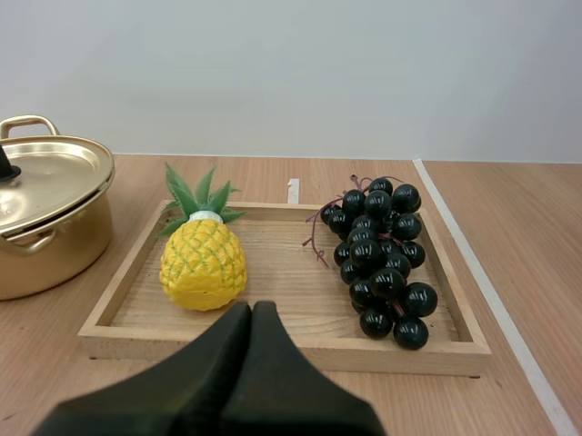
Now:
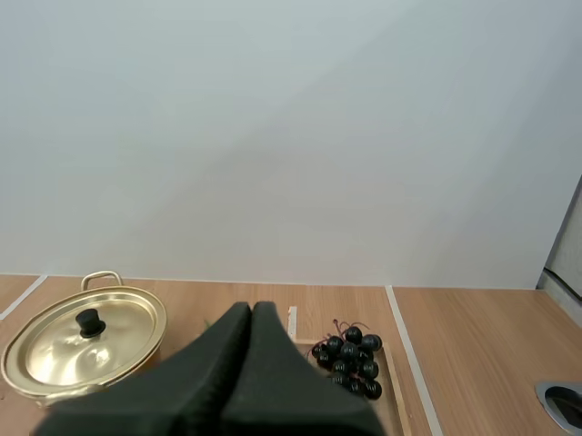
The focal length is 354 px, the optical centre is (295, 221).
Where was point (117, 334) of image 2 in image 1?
[37, 181]
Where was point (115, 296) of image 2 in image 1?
[44, 147]
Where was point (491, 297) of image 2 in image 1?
[551, 171]
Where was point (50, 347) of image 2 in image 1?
out of view
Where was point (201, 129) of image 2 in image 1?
out of view
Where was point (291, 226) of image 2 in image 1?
[291, 69]
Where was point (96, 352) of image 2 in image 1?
[2, 199]
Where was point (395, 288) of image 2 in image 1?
[425, 161]
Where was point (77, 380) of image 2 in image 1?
out of view
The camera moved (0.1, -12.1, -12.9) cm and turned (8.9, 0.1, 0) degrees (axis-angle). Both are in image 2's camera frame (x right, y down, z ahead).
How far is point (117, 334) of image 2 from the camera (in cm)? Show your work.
In image 1: (37, 181)
Lens distortion: small
Without the rotation = (37, 181) rotated by (-8.9, -0.1, 0) degrees = (37, 236)
Shift in y = 236 - 334 = -98 px
Pixels from centre = 236 - 221 = 15 px
Depth = (focal length * move down - pixels from centre * move ahead) / shift = (354 * (-12.1) - 15 * (-12.9)) / (-98) = (-4283.4 - (-193.5)) / (-98) = -4089.9 / (-98) = 41.7 cm
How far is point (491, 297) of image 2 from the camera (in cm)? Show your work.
In image 1: (551, 171)
Lens distortion: small
Without the rotation = (551, 171) rotated by (-8.9, -0.1, 0) degrees = (548, 226)
Shift in y = 226 - 297 = -71 px
Pixels from centre = 226 - 221 = 5 px
Depth = (focal length * move down - pixels from centre * move ahead) / shift = (354 * (-12.1) - 5 * (-12.9)) / (-71) = (-4283.4 - (-64.5)) / (-71) = -4218.9 / (-71) = 59.4 cm
